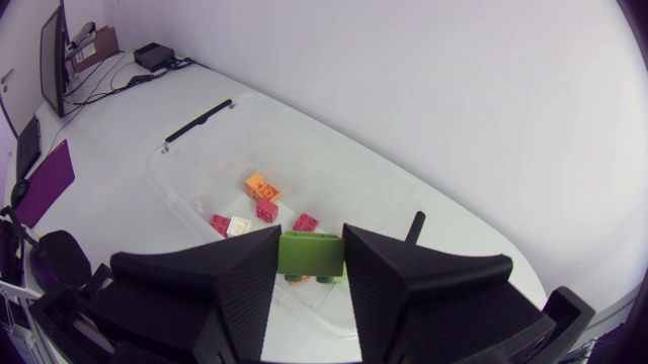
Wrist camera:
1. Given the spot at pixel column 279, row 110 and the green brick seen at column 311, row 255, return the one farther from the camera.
spot at pixel column 279, row 110
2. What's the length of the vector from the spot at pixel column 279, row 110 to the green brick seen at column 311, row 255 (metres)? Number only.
0.235
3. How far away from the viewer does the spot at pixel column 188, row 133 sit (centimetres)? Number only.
24.7
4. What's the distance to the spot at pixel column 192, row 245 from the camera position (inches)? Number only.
12.9
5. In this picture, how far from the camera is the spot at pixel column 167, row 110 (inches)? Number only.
20.8
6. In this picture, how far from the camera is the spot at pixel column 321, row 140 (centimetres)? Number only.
28.8
